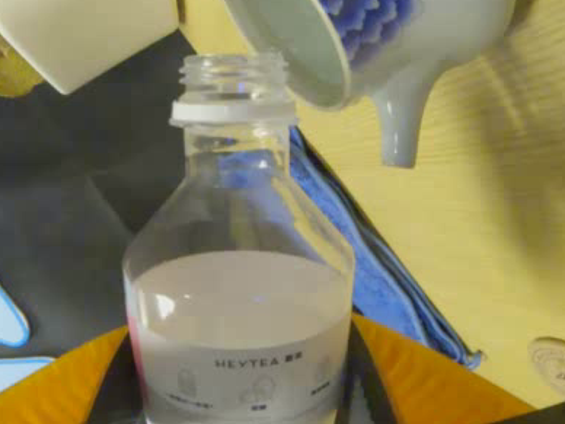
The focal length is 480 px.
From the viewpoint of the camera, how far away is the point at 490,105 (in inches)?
7.11

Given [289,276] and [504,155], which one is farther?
[504,155]

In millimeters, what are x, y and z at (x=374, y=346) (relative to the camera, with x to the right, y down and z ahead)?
(28, 46, 133)

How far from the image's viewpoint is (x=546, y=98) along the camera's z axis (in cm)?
14.9

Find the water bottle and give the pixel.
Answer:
(239,321)

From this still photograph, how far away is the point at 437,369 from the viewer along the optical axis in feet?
0.383

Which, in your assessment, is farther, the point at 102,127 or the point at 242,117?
the point at 102,127

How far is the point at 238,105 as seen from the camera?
104mm

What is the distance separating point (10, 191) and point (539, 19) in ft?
1.601

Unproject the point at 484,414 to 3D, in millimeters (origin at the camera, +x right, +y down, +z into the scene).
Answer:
(49, 57, 94)

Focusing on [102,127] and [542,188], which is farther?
[102,127]

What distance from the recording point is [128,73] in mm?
458

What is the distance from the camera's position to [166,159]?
0.504 m

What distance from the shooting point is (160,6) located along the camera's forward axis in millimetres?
369

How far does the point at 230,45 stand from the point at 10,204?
300mm

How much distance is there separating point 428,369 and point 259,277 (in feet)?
0.184

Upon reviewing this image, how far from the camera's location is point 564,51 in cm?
12.6

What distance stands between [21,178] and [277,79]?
427mm
